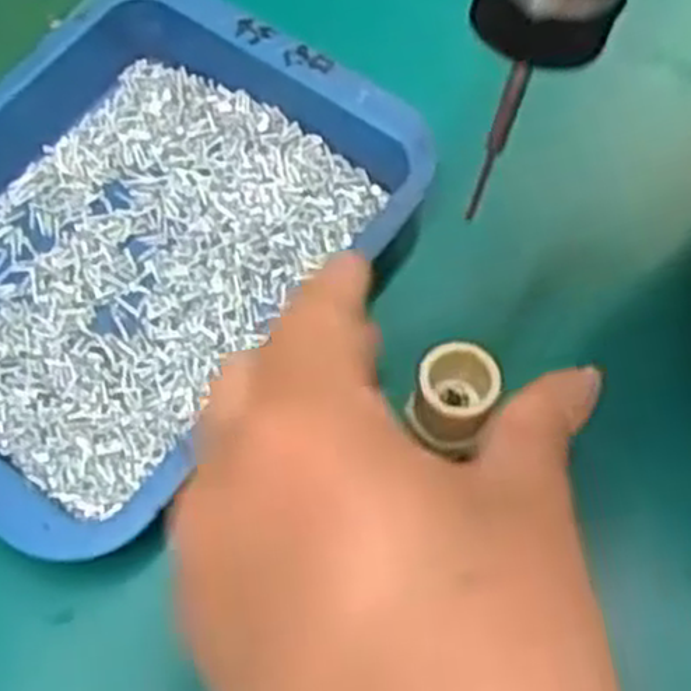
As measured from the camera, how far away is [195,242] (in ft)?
0.99

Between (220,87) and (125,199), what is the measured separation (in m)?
0.05

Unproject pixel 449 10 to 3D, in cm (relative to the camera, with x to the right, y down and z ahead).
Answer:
(3.5, -11.2, 36.1)

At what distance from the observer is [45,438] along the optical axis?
0.27m

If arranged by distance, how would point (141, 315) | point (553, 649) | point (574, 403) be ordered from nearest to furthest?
point (553, 649)
point (574, 403)
point (141, 315)

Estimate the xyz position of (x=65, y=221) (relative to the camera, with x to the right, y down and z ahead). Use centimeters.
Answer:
(-8.1, -3.6, 30.4)

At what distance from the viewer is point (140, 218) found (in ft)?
1.00

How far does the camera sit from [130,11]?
1.043 feet

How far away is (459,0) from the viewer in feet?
1.19

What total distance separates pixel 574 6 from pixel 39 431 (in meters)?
0.17

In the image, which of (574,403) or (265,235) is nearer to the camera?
(574,403)

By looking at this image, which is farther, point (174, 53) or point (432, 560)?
point (174, 53)

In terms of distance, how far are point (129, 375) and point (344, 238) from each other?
0.235ft

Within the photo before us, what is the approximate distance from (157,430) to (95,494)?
0.02 metres

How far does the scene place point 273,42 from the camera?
30.8 centimetres

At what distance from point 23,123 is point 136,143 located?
0.03 meters

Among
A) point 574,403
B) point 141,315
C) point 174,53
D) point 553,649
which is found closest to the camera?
point 553,649

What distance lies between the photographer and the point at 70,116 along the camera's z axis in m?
0.32

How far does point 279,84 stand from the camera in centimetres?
31.1

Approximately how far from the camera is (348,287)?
235 millimetres

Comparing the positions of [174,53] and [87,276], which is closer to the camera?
[87,276]

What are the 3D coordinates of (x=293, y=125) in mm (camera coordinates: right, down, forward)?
(-16, -65, 315)
